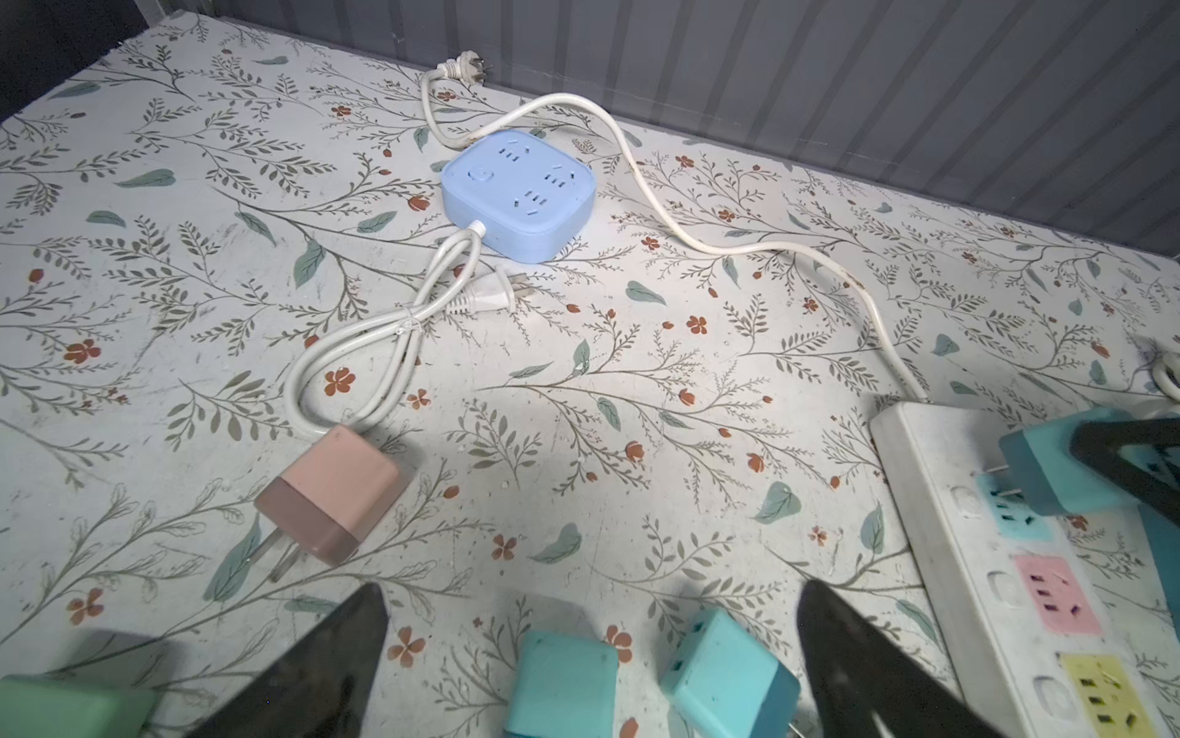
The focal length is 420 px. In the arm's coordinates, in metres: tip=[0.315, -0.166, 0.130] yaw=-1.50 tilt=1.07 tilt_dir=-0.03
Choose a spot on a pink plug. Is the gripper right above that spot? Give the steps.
Pink plug: at (335, 494)
Where the gripper would land: (546, 637)
Offset right in the image: about -0.096 m
Offset up in the image: about 0.051 m
Image right, in the arm's axes = (cos(yaw), sin(yaw)) = (cos(-1.50), sin(-1.50)) = (0.071, -0.997)
Image up, in the arm's axes = (-sin(yaw), cos(yaw)) = (0.997, 0.071)
Move = offset right * image right + offset up * image up = -0.096 * (0.071, -0.997) + 0.051 * (0.997, 0.071) = (0.044, 0.099) m
Goal = tip + move = (0.315, -0.166) + (0.044, 0.099) = (0.359, -0.067) m
Length of the move = sqrt(0.044^2 + 0.099^2) = 0.108 m
Lined up (within 0.02 m)? 0.108 >= 0.02, so no
